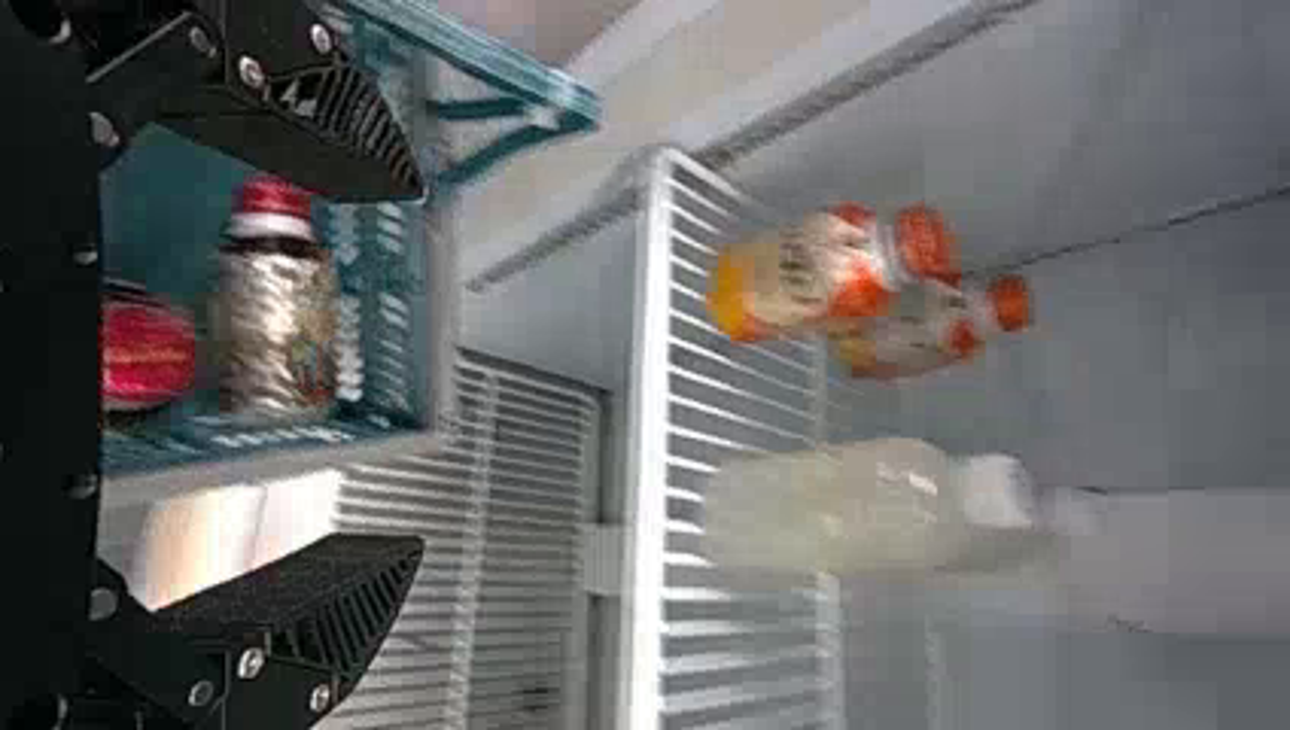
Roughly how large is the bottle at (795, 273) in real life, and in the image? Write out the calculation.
Physical size ≈ 13.5 cm
Opposite edges: (709, 291), (953, 240)
Apparent size = sqrt((953 - 709)^2 + (291 - 240)^2) = 249 px
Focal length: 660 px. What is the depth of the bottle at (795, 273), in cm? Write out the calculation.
Distance from the camera = focal length * physical size / apparent size = 660 * 13.5 / 249 = 35.8 cm
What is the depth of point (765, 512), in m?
0.331
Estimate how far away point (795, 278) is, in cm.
35.7
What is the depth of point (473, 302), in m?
0.680
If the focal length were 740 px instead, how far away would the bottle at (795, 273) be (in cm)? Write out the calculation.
Distance from the camera = focal length * physical size / apparent size = 740 * 13.5 / 249 = 40.1 cm
